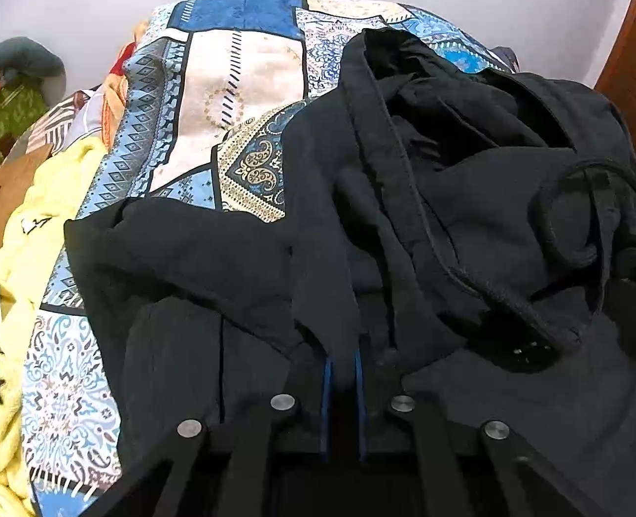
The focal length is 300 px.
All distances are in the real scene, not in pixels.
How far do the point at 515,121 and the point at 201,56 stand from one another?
0.362m

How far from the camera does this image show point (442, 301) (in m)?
0.113

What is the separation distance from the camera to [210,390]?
11.5 centimetres

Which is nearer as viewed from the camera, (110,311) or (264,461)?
(264,461)

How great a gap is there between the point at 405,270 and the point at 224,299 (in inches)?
3.29

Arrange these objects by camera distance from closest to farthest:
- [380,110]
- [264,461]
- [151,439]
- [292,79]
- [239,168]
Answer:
[264,461], [151,439], [380,110], [239,168], [292,79]

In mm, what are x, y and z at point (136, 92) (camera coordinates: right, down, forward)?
(-238, -213, 295)

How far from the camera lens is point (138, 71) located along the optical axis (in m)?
0.274

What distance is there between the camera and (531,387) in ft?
0.355

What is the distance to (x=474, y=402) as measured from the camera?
111 mm

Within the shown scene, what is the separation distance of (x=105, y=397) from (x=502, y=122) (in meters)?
0.308

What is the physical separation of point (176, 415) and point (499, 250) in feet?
0.517

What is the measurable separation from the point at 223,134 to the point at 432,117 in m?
0.240

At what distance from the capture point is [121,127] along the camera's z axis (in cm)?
30.1

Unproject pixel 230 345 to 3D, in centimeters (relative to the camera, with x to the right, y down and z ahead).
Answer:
(-4.1, 4.0, 13.2)

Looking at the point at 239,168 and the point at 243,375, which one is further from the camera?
the point at 239,168

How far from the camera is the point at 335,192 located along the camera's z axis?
140 millimetres

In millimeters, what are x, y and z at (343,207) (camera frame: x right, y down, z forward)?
(11, -23, 136)

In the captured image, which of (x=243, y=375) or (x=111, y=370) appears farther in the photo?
(x=111, y=370)

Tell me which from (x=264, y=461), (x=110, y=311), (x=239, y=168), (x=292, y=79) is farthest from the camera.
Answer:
(x=292, y=79)

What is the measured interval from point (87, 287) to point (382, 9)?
2.176 feet

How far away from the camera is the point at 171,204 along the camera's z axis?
0.143m

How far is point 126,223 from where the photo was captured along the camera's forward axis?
0.141m
